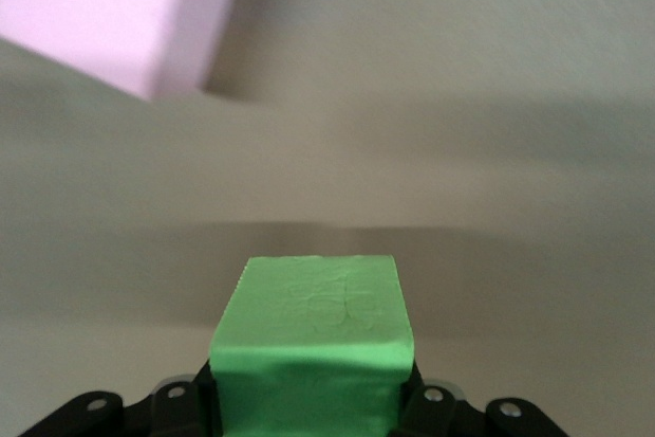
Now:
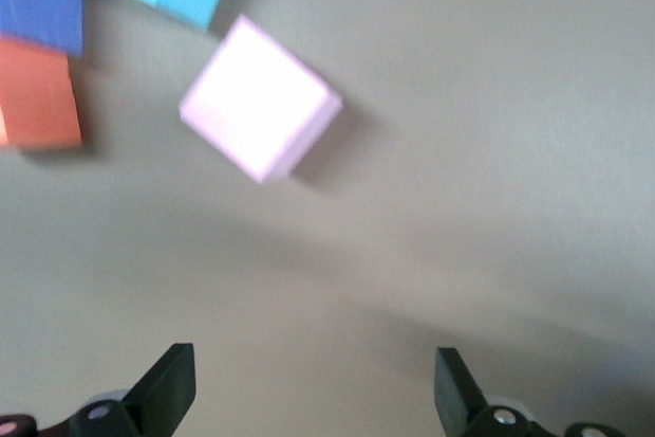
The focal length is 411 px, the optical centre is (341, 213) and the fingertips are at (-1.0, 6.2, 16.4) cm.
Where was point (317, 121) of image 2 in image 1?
out of view
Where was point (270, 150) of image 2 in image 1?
[143, 38]
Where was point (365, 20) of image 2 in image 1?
out of view
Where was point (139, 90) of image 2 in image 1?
out of view
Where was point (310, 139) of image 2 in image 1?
[212, 24]
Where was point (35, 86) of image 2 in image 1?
out of view
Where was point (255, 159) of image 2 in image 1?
[123, 60]
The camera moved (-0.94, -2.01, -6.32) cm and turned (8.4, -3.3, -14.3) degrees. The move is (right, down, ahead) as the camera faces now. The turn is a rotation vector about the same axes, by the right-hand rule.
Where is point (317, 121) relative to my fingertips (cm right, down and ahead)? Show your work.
In image 1: out of view, so can't triangulate
Estimated depth ≈ 24.2 cm
Right of the camera = (x - centre x) * depth / focal length = (317 - 341) * 24.2 / 411 = -1.4 cm
Down from the camera = (y - centre y) * depth / focal length = (121 - 213) * 24.2 / 411 = -5.4 cm
Offset = (right, down, depth) - fingertips = (-1.4, -5.4, 24.2) - (-1.0, 6.2, 16.4) = (-0.4, -11.6, 7.8) cm
Between the fingers? no
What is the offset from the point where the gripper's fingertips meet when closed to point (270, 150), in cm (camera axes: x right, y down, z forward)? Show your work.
In image 1: (143, 38)
Lens distortion: small
Without the rotation = (143, 38) rotated by (-8.4, 3.3, 14.3) degrees = (219, 71)
Shift in y = 71 - 150 = -79 px
Pixels from centre = 71 - 213 = -142 px
Depth = (focal length * move down - pixels from centre * move ahead) / shift = (411 * (-2.01) - (-142) * (-6.32)) / (-79) = (-826.11 - 897.44) / (-79) = -1723.55 / (-79) = 21.8 cm
Right of the camera = (x - centre x) * depth / focal length = (270 - 341) * 21.8 / 411 = -3.8 cm
Down from the camera = (y - centre y) * depth / focal length = (150 - 213) * 21.8 / 411 = -3.3 cm
Offset = (right, down, depth) - fingertips = (-3.8, -3.3, 21.8) - (-1.0, 6.2, 16.4) = (-2.8, -9.5, 5.4) cm
Between the fingers? no
